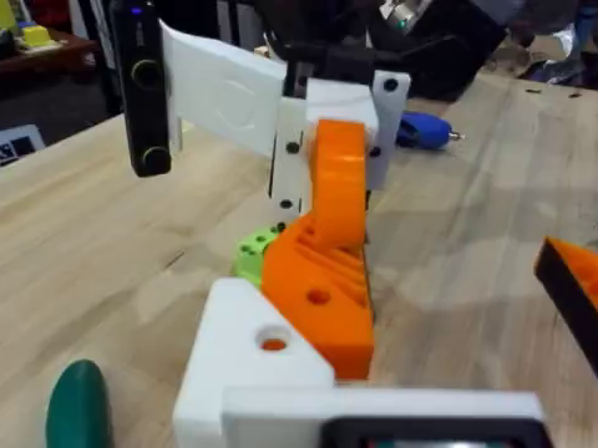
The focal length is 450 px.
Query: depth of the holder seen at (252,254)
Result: 416 millimeters
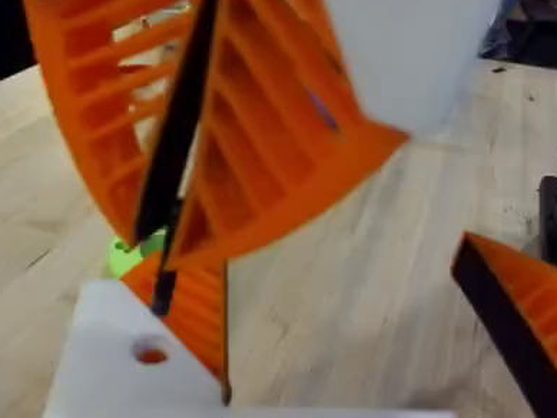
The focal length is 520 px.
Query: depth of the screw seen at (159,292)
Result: 119 millimeters
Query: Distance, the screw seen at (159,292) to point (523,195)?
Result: 524 millimeters
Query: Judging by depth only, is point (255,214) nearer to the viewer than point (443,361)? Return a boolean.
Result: True
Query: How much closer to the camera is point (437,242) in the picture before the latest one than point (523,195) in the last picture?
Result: 107 millimeters
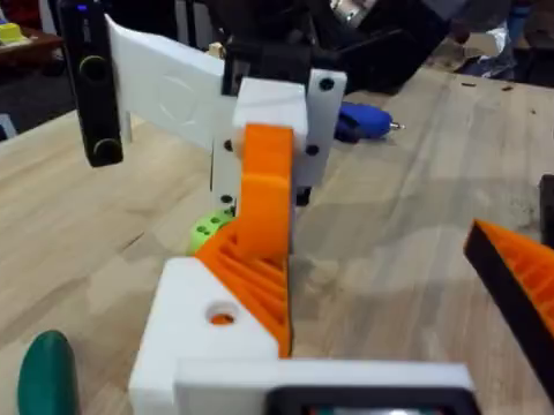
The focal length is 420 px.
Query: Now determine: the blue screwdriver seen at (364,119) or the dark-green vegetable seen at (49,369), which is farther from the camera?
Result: The blue screwdriver
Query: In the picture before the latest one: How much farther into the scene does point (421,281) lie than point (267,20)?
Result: 335 millimeters
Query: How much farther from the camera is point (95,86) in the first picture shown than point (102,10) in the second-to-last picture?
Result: 3416 millimeters
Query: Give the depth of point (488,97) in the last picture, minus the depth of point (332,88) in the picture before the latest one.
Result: 686 millimeters
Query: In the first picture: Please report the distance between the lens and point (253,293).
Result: 157 millimeters
